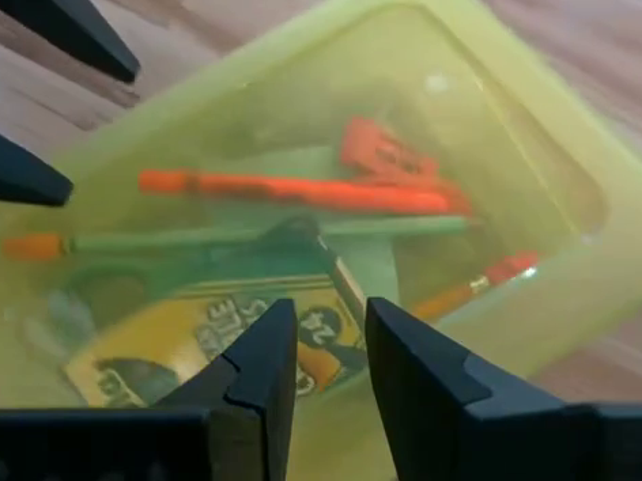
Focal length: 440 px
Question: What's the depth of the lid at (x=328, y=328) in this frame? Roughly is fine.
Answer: Looks like 8 in.

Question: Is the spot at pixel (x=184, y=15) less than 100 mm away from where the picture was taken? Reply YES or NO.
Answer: NO

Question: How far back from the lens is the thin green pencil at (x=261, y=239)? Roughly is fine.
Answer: 8 in, roughly.

